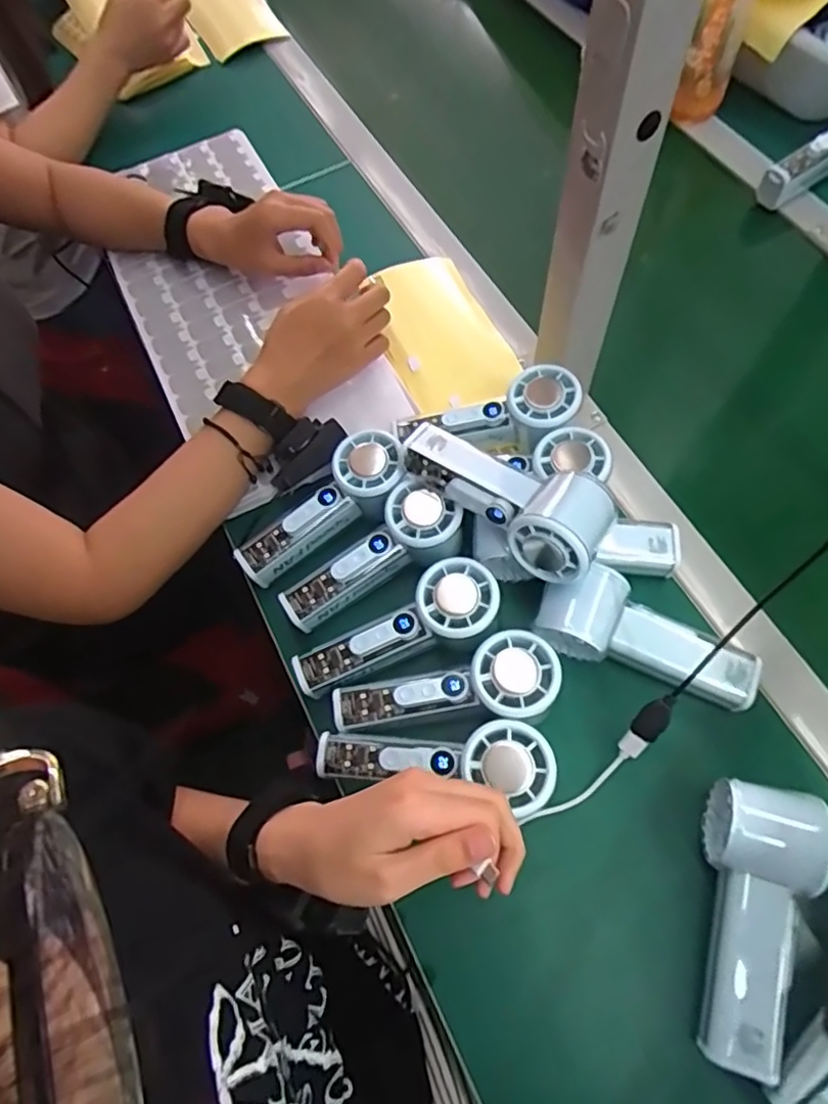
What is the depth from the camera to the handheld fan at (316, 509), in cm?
48.8
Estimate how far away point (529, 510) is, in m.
0.410
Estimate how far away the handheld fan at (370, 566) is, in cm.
47.2
